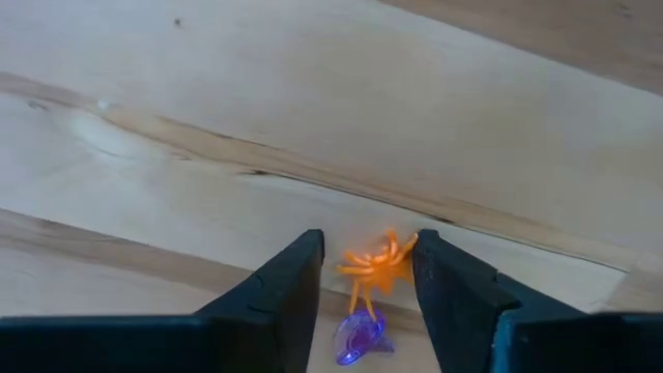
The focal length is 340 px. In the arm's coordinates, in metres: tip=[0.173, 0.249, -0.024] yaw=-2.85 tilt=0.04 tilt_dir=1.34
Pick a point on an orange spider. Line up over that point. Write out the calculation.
Orange spider: pixel (378, 263)
Where the gripper would land: (369, 244)
Error right in the image ≈ 0.003 m
Error up in the image ≈ -0.006 m
Image right, in the arm's axes = (cos(yaw), sin(yaw)) = (cos(-2.85), sin(-2.85)) = (-0.958, -0.287)
Image up, in the arm's axes = (-sin(yaw), cos(yaw)) = (0.287, -0.958)
Move = error right * image right + error up * image up = 0.003 * (-0.958, -0.287) + (-0.006) * (0.287, -0.958) = (-0.005, 0.005) m
Target = tip + move = (0.173, 0.249) + (-0.005, 0.005) = (0.168, 0.254) m
Length of the move = sqrt((-0.005)^2 + 0.005^2) = 0.007 m
Lined up already (within 0.02 m)? 0.007 < 0.02, so yes
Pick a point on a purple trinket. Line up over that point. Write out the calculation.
Purple trinket: pixel (361, 337)
Where the gripper would land: (369, 244)
Error right in the image ≈ -0.001 m
Error up in the image ≈ -0.038 m
Image right, in the arm's axes = (cos(yaw), sin(yaw)) = (cos(-2.85), sin(-2.85)) = (-0.958, -0.287)
Image up, in the arm's axes = (-sin(yaw), cos(yaw)) = (0.287, -0.958)
Move = error right * image right + error up * image up = -0.001 * (-0.958, -0.287) + (-0.038) * (0.287, -0.958) = (-0.010, 0.037) m
Target = tip + move = (0.173, 0.249) + (-0.010, 0.037) = (0.163, 0.286) m
Length of the move = sqrt((-0.010)^2 + 0.037^2) = 0.038 m
Lined up already (within 0.02 m)? 0.038 >= 0.02, so no
